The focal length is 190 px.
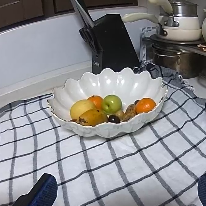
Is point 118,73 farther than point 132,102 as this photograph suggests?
Yes

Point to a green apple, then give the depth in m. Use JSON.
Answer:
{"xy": [111, 103], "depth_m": 0.439}

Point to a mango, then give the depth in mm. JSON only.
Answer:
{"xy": [94, 117], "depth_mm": 378}

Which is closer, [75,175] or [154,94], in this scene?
[75,175]

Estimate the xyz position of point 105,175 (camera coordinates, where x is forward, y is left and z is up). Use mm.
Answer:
(312, -3, -125)

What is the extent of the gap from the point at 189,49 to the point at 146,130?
31.3 cm

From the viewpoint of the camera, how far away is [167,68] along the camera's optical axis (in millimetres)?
627

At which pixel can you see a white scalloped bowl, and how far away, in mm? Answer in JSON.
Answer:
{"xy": [109, 83], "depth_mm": 564}

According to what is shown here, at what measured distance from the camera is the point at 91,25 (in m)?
0.55

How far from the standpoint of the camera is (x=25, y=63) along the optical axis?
0.62 m

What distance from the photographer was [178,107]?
460mm

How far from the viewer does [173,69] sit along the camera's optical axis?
62.0 cm

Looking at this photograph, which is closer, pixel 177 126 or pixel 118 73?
pixel 177 126

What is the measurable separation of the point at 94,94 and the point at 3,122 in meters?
0.30

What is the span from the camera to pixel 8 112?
1.893 ft

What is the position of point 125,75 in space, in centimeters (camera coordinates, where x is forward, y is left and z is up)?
(55.5, -6.6, 8.1)

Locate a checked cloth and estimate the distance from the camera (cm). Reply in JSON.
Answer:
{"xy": [125, 180], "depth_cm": 29.5}

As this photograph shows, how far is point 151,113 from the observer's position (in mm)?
359

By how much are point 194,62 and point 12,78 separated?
0.65 metres

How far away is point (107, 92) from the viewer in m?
0.56

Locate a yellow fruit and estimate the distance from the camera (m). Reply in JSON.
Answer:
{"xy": [82, 109], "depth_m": 0.417}

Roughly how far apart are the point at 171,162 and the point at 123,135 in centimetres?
12.3
